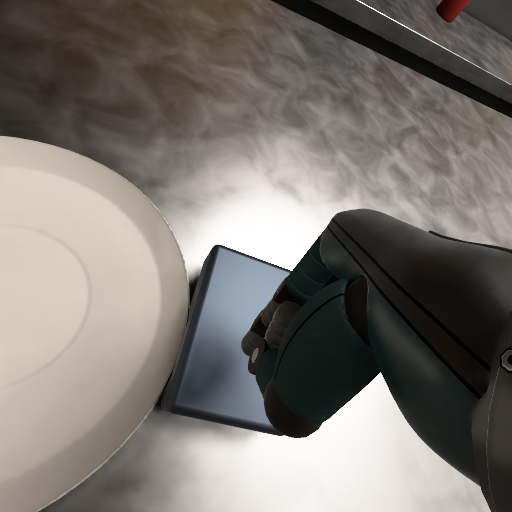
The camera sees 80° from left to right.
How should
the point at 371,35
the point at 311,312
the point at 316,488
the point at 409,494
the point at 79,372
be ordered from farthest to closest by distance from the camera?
the point at 371,35 > the point at 409,494 > the point at 316,488 > the point at 79,372 > the point at 311,312

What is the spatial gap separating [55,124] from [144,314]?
202 millimetres

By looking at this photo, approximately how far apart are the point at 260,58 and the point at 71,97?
27.9 cm

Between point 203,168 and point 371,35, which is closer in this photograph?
point 203,168

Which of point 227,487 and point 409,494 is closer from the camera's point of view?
point 227,487

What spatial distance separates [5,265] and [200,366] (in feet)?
0.52

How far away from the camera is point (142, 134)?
0.32 meters

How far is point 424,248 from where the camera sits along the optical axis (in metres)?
0.07

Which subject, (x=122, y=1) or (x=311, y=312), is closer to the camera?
(x=311, y=312)

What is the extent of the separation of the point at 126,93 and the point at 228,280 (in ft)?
0.81

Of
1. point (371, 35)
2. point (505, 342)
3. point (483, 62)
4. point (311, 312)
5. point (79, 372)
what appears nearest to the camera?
point (505, 342)

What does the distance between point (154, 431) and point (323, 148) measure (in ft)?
1.25

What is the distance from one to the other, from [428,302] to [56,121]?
34.4 cm

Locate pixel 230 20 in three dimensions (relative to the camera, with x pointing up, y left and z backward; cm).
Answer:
(35.9, 3.9, -46.4)

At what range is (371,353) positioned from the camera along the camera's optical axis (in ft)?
0.27

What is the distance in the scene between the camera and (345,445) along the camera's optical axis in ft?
0.87

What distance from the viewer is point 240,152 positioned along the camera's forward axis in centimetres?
36.1

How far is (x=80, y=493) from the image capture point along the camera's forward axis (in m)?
0.19

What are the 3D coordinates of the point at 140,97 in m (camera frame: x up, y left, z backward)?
(0.175, 0.128, -0.336)

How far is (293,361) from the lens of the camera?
0.10 metres

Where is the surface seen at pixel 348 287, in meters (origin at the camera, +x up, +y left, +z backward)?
(-0.009, -0.028, -0.092)

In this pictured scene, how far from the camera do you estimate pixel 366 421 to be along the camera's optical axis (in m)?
0.28

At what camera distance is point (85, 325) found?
0.22m
